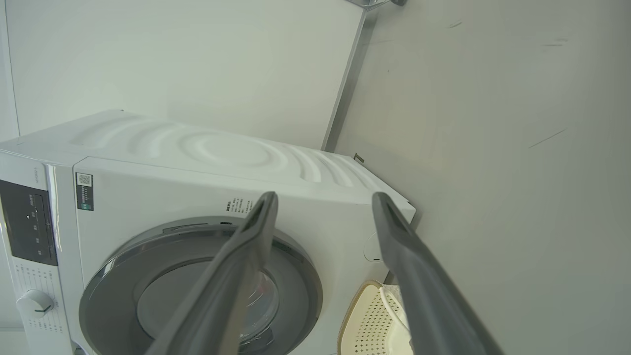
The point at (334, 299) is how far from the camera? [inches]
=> 23.1in
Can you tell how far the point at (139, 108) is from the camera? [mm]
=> 874mm
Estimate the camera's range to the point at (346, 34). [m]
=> 0.914m
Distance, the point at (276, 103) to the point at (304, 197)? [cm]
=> 62.7cm
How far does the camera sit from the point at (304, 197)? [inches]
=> 18.5in
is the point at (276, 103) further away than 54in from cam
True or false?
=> false
